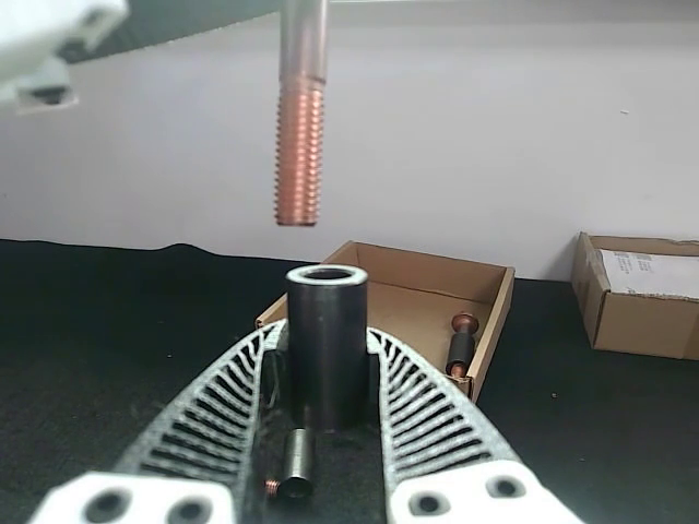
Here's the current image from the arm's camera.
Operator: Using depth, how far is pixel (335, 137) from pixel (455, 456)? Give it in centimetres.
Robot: ~40.6 cm
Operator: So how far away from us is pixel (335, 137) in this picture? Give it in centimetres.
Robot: Around 46.3 cm.
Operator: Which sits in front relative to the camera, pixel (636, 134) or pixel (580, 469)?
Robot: The nearer one is pixel (580, 469).
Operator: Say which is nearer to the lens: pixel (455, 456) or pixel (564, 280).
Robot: Pixel (455, 456) is the nearer one.
